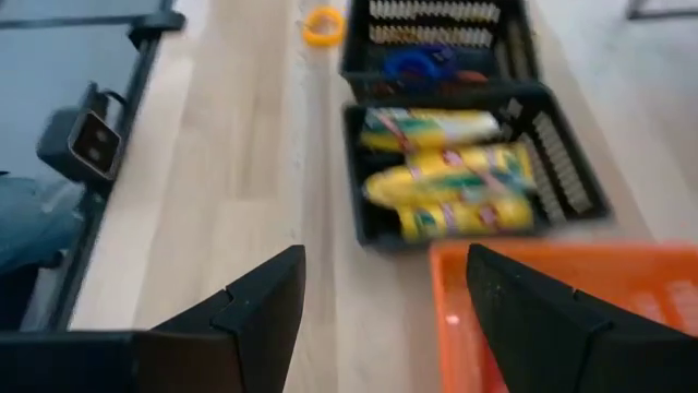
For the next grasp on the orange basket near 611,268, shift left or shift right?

right

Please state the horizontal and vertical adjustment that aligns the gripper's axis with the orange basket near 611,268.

145mm to the right; 57mm down

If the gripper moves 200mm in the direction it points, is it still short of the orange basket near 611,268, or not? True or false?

false

